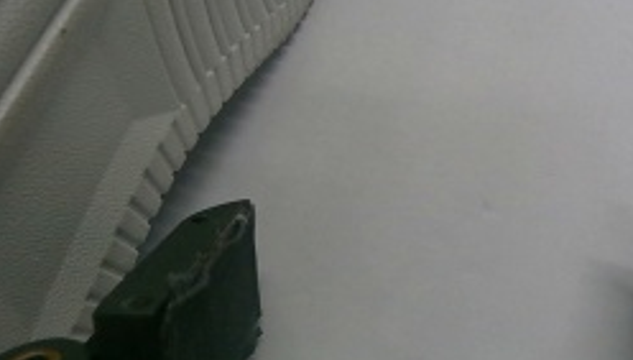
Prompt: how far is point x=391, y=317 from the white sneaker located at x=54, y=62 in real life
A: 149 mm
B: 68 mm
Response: B: 68 mm

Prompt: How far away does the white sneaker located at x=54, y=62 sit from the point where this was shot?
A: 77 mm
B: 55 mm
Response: A: 77 mm

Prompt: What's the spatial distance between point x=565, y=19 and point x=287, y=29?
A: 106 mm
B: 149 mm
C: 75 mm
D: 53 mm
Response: C: 75 mm

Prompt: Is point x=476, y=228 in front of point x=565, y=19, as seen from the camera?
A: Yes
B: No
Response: A: Yes

